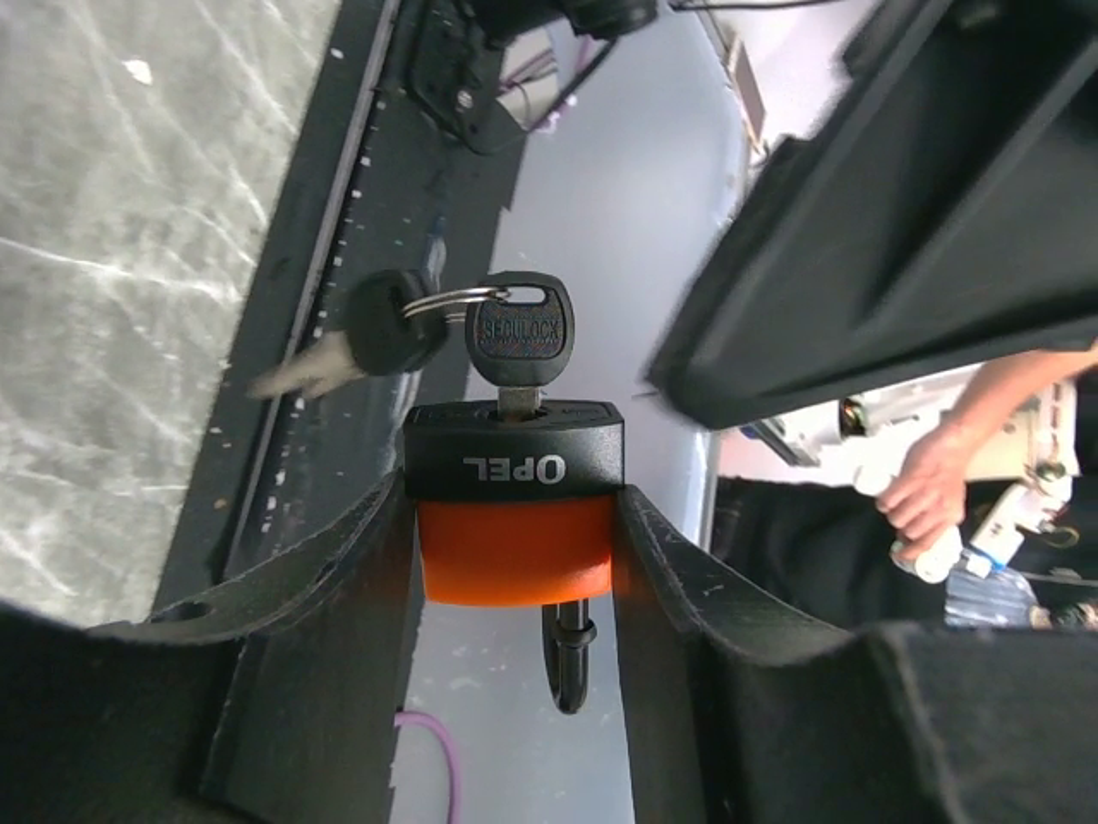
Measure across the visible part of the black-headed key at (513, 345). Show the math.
Actual size ≈ 2.1 cm
Edges: (467, 345), (572, 345)
Size in the image = 572 - 467 = 105 px
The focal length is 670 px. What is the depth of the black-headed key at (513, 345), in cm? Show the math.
Distance = focal length · actual size / size in the image = 670 · 2.1 / 105 = 13.4 cm
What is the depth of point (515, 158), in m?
0.48
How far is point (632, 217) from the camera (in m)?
0.63
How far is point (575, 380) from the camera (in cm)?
55.0
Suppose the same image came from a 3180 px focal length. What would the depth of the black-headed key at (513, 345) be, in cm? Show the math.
Distance = focal length · actual size / size in the image = 3180 · 2.1 / 105 = 63.6 cm
